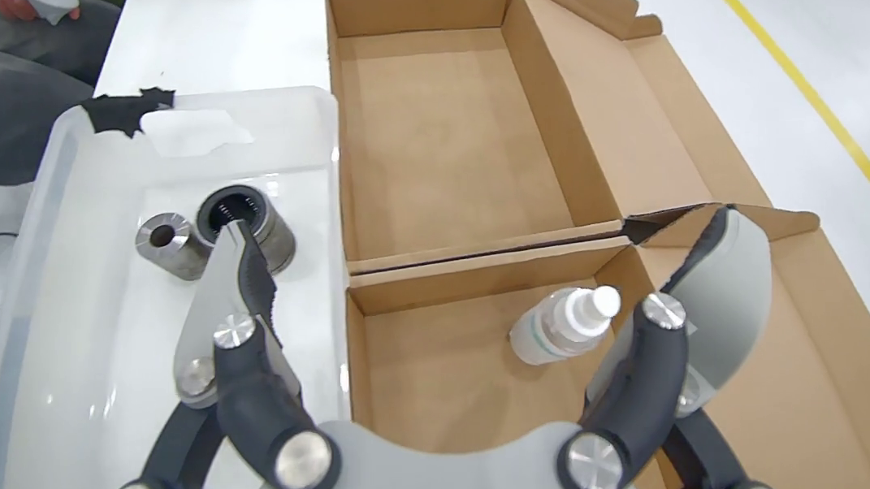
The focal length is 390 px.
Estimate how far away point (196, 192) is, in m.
0.354
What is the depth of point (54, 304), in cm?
24.9
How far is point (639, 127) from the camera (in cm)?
41.6
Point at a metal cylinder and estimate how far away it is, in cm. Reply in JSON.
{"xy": [167, 240], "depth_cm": 29.2}
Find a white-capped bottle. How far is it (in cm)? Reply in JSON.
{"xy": [564, 323], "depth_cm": 21.7}
